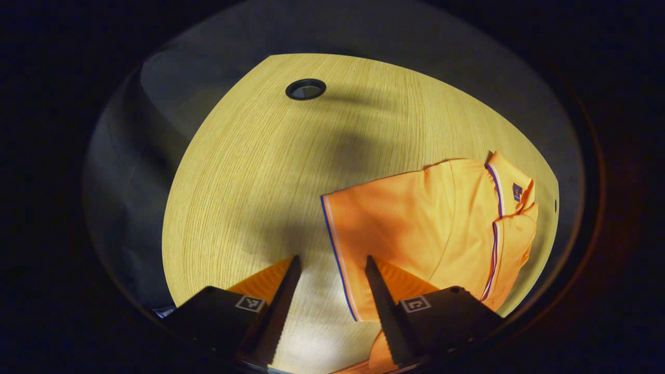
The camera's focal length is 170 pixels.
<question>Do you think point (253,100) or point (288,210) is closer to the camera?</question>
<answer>In the comparison between point (253,100) and point (288,210), the closer to the camera is point (288,210).</answer>
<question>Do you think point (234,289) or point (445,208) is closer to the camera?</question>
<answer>In the comparison between point (234,289) and point (445,208), the closer to the camera is point (234,289).</answer>
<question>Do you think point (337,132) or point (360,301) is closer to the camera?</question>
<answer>In the comparison between point (337,132) and point (360,301), the closer to the camera is point (360,301).</answer>
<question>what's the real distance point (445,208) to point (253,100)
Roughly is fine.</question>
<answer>Measured point to point, point (445,208) and point (253,100) are 293 mm apart.</answer>
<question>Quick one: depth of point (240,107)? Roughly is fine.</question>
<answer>In this image, the depth of point (240,107) is roughly 185 mm.</answer>
